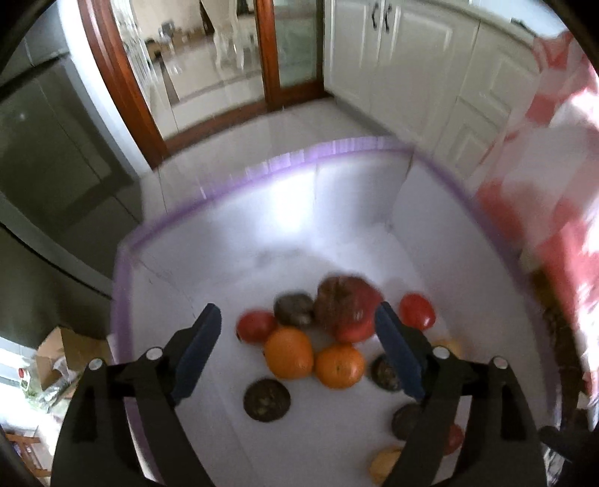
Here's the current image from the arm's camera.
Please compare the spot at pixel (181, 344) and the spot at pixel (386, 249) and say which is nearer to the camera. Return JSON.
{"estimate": "spot at pixel (181, 344)"}
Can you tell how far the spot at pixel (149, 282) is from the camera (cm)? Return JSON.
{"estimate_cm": 15.5}
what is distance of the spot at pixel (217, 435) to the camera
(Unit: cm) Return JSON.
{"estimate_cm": 14.2}
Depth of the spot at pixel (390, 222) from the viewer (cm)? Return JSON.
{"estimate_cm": 25.7}
